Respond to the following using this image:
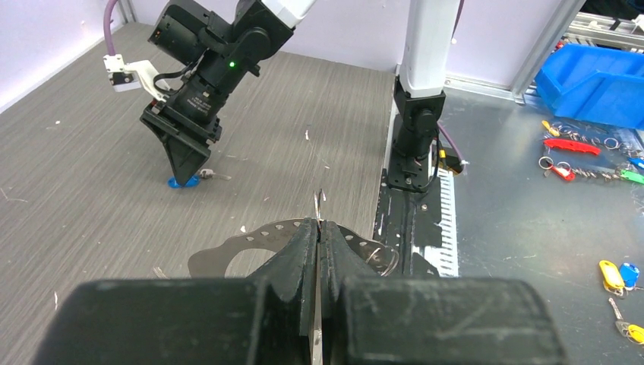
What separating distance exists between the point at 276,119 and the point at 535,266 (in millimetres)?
509

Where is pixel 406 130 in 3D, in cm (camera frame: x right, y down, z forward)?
(14.5, -9.3, 56.0)

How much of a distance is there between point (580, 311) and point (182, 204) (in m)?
0.593

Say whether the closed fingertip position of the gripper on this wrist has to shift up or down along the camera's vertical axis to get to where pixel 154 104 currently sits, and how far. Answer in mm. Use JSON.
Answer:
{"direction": "up", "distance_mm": 125}

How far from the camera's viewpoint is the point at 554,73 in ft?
2.584

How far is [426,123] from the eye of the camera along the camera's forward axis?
51.3cm

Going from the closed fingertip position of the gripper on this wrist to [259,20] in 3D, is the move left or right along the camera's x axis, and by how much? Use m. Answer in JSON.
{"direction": "left", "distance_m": 0.071}

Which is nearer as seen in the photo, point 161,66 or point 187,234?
point 187,234

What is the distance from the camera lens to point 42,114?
606 millimetres

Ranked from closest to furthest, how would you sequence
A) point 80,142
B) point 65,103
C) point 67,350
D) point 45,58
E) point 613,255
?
1. point 67,350
2. point 613,255
3. point 80,142
4. point 65,103
5. point 45,58

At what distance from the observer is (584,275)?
0.483 meters

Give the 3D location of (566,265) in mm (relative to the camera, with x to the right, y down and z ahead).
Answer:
(372, 122, 493)

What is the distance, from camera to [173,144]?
0.454m

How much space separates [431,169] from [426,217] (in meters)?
0.113

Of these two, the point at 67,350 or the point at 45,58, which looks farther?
the point at 45,58

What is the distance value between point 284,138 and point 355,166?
0.145 meters

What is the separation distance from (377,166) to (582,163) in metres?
0.417

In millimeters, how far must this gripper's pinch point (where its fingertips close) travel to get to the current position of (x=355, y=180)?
423

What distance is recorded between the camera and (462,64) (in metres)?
0.780

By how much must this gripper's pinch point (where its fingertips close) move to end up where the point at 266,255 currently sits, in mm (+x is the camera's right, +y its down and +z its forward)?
(-76, 82, 315)

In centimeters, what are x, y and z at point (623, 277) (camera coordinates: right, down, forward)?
(44.9, 13.8, 48.3)

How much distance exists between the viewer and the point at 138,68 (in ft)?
1.382

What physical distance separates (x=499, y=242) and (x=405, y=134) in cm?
23.1

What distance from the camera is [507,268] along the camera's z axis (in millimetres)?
481

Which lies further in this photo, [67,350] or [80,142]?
[80,142]

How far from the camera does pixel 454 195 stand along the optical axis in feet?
1.856

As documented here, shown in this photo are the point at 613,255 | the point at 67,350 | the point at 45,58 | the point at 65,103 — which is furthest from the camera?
the point at 45,58
